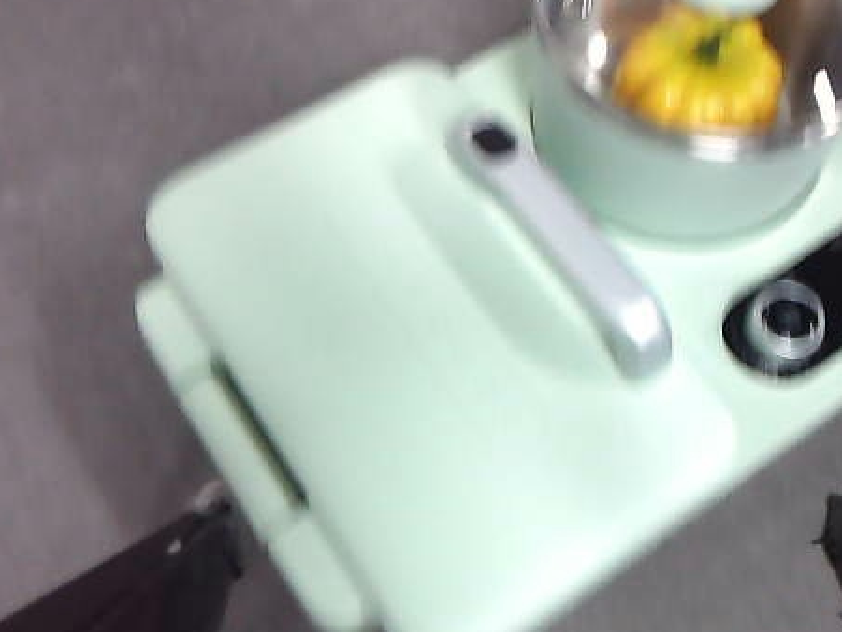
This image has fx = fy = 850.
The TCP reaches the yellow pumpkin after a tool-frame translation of 3 inches to the right, 2 inches up and 12 inches forward.
